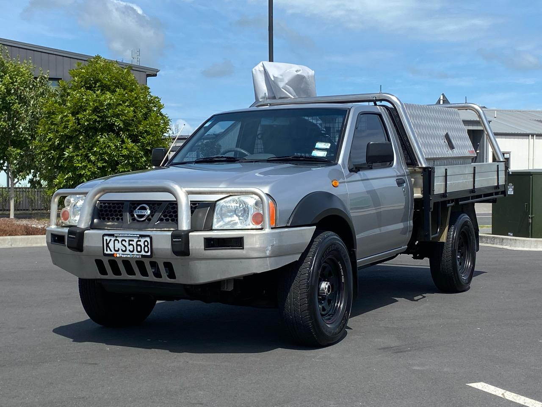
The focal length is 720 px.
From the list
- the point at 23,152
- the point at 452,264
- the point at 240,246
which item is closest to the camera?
the point at 240,246

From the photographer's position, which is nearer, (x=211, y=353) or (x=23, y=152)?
(x=211, y=353)

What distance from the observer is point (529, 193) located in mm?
13539

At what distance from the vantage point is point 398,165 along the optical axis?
719 cm

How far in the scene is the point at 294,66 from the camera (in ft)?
30.5

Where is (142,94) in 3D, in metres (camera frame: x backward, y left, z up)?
(-18.88, 3.39, 2.87)

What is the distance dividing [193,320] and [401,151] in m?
2.70

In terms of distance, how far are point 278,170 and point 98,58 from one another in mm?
14877

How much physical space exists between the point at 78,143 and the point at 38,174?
5.57 metres

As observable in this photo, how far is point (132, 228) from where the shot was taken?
5.21 metres

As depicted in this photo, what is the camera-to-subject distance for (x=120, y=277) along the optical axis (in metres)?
5.31

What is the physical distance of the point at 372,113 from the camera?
7.07m

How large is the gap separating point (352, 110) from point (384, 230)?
117 centimetres

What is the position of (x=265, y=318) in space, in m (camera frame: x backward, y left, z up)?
(-6.87, 0.05, -1.10)

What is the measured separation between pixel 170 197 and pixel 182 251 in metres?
0.43

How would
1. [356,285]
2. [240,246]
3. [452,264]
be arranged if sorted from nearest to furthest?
[240,246] → [356,285] → [452,264]

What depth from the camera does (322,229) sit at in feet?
19.0

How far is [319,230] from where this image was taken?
18.7ft

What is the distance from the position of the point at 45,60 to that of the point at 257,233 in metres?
29.3

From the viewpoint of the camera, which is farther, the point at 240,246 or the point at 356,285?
the point at 356,285

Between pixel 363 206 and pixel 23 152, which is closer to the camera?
pixel 363 206

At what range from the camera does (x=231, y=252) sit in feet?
16.3

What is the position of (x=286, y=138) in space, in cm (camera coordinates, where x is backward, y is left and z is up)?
(-646, -14, 58)
